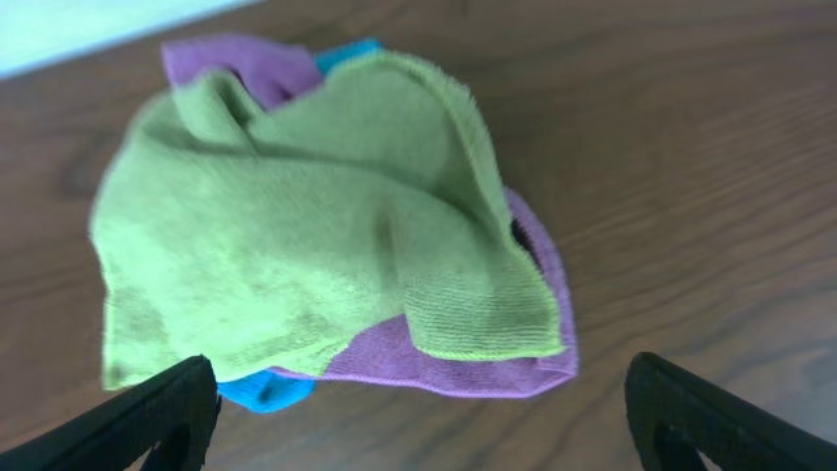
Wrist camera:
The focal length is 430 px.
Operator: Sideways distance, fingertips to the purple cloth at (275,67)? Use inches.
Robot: left by 2.4
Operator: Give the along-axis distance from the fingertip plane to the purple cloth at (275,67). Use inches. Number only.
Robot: 4.8
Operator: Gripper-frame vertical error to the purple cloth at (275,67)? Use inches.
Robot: up by 2.4
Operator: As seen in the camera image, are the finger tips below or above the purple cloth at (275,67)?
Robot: below
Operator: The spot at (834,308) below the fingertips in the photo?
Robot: no
